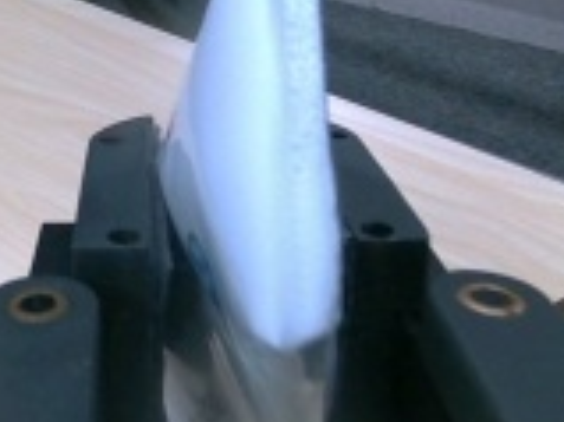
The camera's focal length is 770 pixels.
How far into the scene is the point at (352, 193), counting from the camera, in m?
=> 0.088 meters
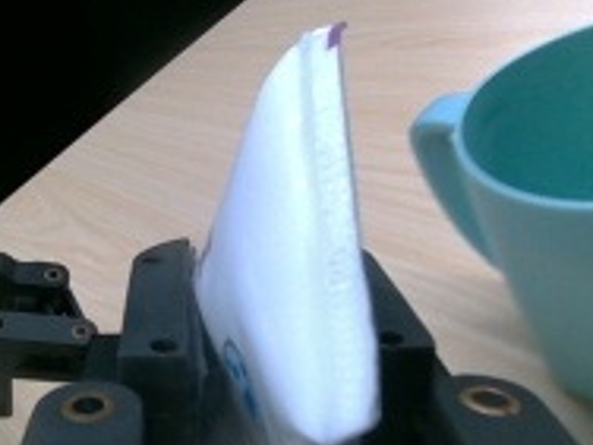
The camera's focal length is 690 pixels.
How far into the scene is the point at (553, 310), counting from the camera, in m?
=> 0.211 meters
